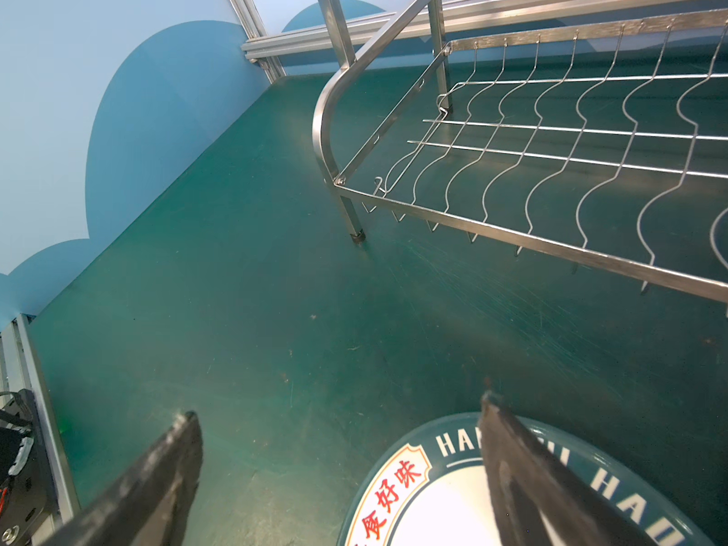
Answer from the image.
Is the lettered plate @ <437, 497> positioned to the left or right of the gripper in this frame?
The side of the gripper that the lettered plate @ <437, 497> is on is the right.
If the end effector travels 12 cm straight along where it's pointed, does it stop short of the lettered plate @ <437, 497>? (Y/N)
N
